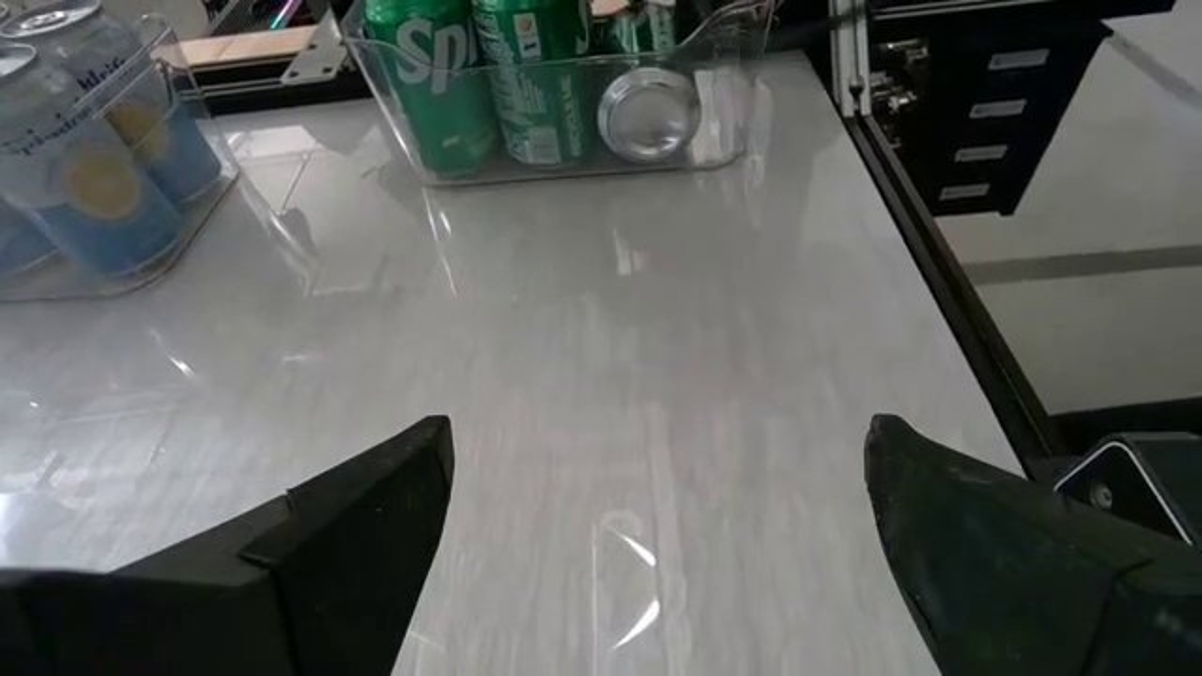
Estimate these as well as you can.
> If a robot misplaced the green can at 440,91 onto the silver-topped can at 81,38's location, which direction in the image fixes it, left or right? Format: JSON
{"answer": "right"}
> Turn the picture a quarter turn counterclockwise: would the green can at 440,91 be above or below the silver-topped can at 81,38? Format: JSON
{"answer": "above"}
